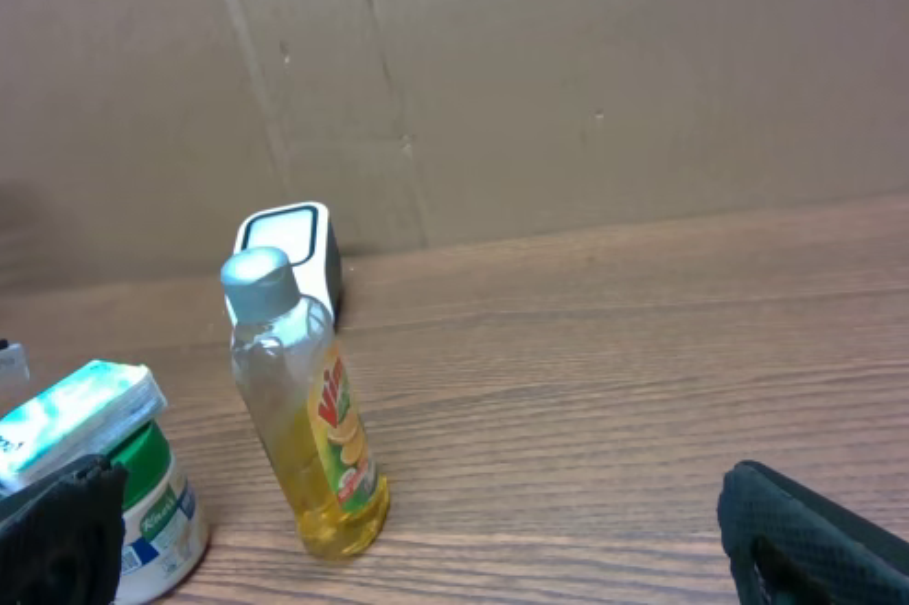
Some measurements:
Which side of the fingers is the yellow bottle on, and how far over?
68 mm left
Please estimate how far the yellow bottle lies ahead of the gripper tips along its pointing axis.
154 mm
